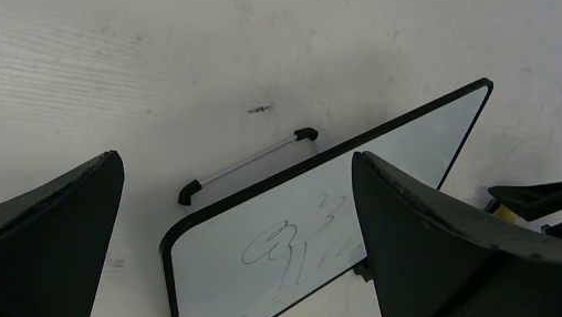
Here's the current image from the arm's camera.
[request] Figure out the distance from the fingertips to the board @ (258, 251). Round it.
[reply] About 6 in from the board.
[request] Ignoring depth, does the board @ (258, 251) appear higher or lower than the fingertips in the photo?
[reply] The board @ (258, 251) is lower in the photo.
